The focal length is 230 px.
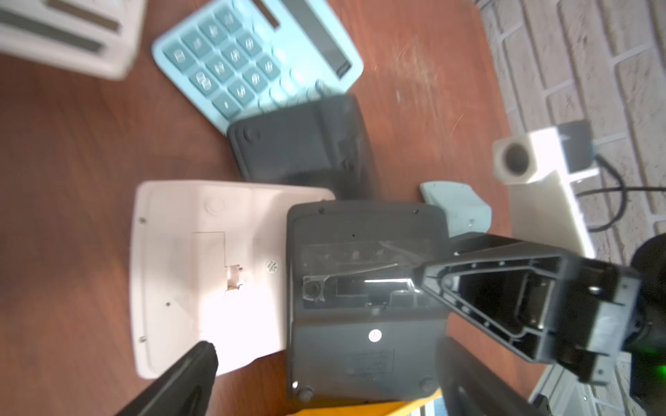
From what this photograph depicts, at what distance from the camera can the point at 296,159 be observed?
0.197 metres

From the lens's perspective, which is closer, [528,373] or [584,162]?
[584,162]

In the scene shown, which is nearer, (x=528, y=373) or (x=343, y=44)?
(x=343, y=44)

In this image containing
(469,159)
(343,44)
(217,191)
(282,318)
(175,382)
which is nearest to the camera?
(175,382)

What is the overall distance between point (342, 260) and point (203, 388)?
4.25 inches

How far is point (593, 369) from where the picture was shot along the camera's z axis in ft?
0.491

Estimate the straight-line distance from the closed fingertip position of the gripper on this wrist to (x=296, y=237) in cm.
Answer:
8.5

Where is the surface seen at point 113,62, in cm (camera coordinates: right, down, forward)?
(-12.5, -8.4, 13.7)

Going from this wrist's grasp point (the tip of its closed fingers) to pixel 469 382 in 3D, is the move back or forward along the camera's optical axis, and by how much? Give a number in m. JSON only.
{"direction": "back", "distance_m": 0.017}

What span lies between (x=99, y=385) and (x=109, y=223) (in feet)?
0.303

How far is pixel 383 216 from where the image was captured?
0.185 metres

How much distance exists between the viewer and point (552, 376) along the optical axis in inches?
17.90

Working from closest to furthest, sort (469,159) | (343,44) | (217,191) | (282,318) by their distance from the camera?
1. (217,191)
2. (282,318)
3. (343,44)
4. (469,159)

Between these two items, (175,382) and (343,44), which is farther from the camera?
(343,44)

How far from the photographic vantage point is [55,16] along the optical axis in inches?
5.15

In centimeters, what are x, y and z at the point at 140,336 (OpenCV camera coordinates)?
(-11.7, 7.1, 14.6)

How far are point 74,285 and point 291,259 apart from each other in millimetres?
131

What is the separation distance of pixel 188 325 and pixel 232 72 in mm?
176

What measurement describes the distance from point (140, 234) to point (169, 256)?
0.024 meters

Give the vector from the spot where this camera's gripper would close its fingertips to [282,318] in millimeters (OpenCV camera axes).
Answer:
(-34, 21, 76)

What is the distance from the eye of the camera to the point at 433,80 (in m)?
0.370

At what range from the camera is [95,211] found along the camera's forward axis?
15.0cm

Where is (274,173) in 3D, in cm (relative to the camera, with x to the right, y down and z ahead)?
(-4.3, -3.1, 18.9)

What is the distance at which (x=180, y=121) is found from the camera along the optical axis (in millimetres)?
179

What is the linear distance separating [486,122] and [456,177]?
166 millimetres

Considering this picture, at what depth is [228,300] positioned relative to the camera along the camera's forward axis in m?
0.149

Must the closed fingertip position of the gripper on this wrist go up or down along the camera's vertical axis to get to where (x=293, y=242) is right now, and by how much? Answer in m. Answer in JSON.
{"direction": "up", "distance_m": 0.031}
